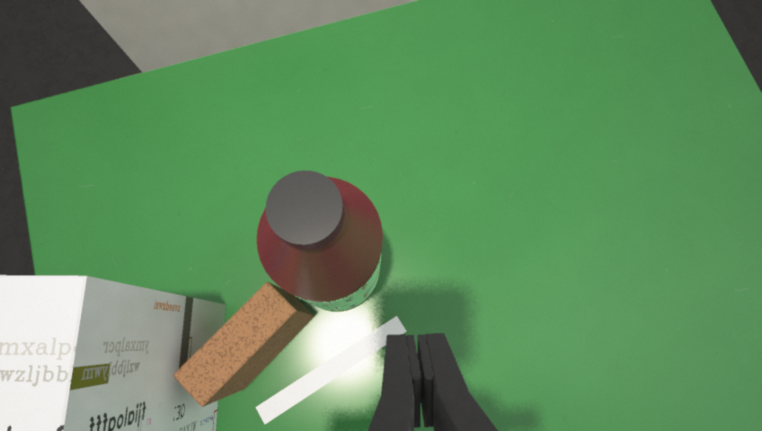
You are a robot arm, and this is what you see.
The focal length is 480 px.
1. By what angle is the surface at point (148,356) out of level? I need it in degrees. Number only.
90
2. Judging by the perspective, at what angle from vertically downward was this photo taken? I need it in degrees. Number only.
14
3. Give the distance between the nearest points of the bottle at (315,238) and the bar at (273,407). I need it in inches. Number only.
0.8
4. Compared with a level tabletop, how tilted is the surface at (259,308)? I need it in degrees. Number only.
0
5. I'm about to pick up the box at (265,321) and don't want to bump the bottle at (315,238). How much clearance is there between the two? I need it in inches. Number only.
0.2
